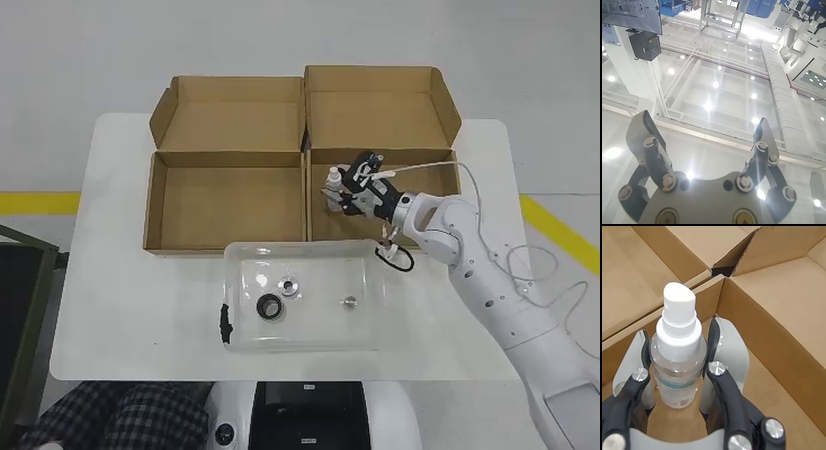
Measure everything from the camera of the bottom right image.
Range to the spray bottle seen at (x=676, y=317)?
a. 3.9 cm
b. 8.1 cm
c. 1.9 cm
b. 8.1 cm
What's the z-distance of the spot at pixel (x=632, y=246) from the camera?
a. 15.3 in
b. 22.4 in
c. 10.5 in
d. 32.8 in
c. 10.5 in
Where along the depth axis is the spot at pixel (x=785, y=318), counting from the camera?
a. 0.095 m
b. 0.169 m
b. 0.169 m
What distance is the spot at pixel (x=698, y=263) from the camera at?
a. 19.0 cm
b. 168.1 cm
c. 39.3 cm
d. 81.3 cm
a. 19.0 cm
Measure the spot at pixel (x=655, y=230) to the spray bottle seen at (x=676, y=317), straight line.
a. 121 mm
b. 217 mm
b. 217 mm
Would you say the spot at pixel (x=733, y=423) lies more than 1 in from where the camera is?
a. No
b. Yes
b. Yes
